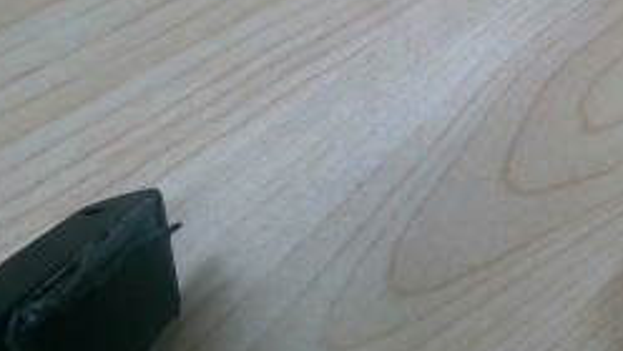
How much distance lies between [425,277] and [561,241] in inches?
1.06

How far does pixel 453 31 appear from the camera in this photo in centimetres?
12.2

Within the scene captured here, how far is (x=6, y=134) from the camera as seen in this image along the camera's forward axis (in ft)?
0.406

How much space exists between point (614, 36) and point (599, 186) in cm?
3.9

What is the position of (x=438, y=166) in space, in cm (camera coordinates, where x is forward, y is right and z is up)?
(10.7, 2.5, 0.2)

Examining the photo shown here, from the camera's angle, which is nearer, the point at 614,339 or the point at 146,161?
the point at 614,339

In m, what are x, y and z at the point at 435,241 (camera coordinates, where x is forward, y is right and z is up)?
(0.100, 0.024, -0.013)

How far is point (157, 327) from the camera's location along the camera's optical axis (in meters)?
0.083

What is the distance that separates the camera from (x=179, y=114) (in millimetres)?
121

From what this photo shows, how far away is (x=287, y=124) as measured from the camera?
0.381 feet

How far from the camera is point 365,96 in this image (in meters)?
0.117

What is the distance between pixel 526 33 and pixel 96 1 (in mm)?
99

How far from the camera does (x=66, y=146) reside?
121 mm

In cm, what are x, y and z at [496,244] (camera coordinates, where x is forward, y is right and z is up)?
(9.8, 3.5, -1.3)

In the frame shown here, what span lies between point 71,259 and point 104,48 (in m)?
0.075

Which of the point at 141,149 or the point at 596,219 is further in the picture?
the point at 141,149

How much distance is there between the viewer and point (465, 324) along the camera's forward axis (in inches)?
3.64

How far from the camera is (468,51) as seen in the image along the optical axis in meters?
0.119

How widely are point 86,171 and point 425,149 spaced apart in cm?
6.8

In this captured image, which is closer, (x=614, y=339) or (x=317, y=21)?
(x=614, y=339)
